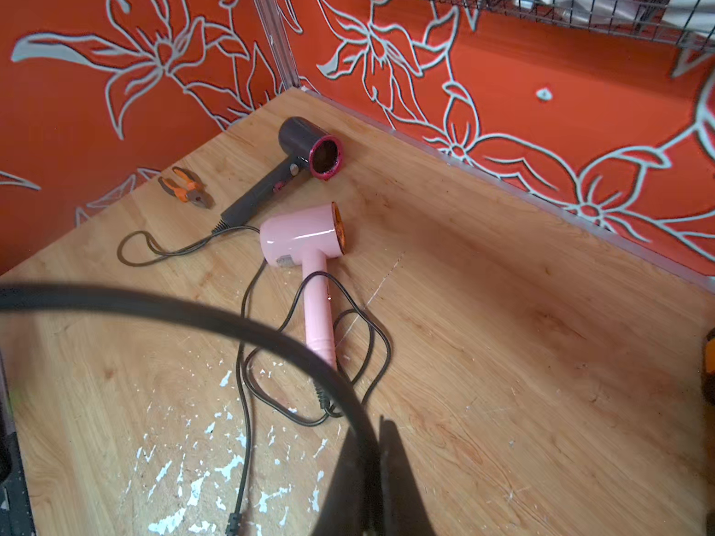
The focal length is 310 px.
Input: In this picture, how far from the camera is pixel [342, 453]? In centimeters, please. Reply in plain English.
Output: Around 8.0 cm.
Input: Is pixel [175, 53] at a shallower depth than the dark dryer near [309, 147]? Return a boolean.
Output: False
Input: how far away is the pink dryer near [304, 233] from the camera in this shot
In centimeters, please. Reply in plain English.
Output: Close to 43.2 cm.
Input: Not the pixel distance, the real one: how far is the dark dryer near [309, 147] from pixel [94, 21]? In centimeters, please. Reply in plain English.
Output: Roughly 42.0 cm in a straight line.
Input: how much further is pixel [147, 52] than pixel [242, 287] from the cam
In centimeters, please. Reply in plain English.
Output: About 12.7 cm further away.
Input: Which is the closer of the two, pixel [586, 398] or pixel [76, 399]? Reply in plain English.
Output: Pixel [586, 398], it seems.
